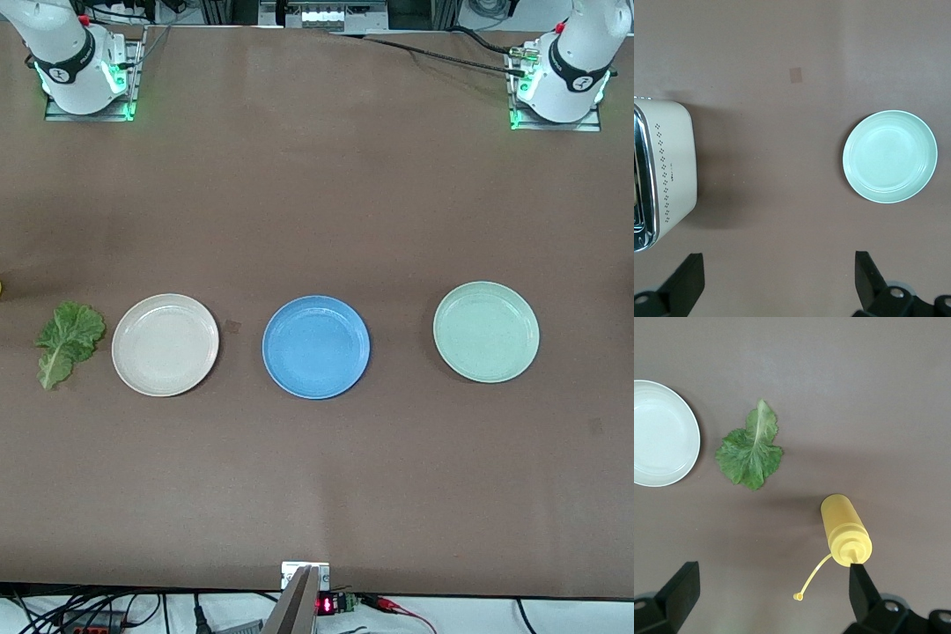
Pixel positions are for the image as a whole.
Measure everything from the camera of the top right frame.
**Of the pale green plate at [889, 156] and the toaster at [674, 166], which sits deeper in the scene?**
The pale green plate is further.

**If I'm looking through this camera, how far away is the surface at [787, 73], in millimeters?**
I'd estimate 529 mm.

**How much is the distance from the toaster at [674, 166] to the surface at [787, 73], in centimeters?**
About 28.4 cm.

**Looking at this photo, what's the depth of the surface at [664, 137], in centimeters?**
About 42.2 cm from the camera.

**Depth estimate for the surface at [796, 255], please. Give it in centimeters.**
It's roughly 60.0 cm from the lens.

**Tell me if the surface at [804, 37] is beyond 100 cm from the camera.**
no

